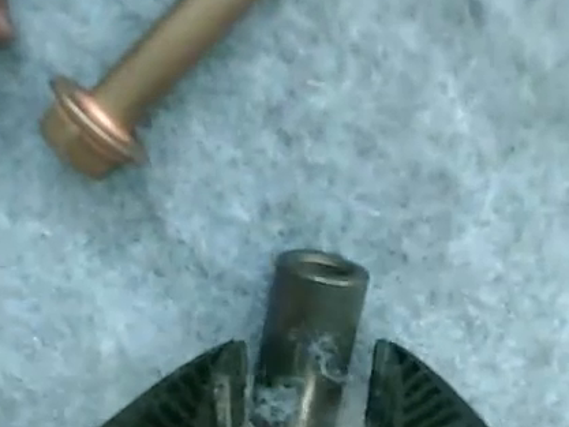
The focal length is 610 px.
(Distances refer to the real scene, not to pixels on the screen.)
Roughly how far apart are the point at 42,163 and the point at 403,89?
71 millimetres

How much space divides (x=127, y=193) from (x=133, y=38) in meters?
0.029

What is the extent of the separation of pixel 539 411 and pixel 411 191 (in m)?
0.056

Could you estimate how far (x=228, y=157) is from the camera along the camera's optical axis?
120 mm

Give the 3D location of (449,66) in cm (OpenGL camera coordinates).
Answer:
(3.0, 2.7, -11.4)

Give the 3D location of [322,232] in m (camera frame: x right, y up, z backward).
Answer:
(0.008, -0.004, -0.122)

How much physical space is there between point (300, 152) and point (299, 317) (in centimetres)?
3.2

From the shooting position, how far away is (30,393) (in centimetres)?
13.2

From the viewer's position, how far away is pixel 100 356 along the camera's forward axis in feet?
0.425

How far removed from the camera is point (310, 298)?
10.7 centimetres

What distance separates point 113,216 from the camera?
0.404 ft

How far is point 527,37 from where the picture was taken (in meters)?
0.112

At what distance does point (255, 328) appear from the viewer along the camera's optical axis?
0.417ft

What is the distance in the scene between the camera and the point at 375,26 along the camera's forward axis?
0.113 meters

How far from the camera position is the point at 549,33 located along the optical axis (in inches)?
4.42

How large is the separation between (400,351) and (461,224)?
0.028m

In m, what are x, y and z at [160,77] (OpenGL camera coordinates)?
(-0.021, 0.023, -0.108)

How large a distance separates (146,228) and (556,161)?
0.081 m
